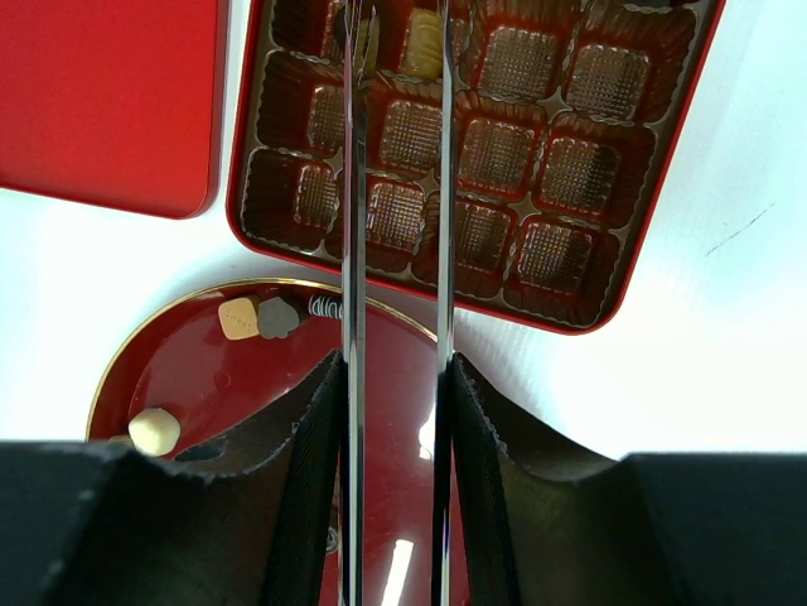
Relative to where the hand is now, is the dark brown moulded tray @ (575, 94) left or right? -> right
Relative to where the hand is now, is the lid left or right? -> left
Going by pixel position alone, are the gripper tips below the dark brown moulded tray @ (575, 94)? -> yes
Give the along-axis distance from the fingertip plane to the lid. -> 20.3 cm
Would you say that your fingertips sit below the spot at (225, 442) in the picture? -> no
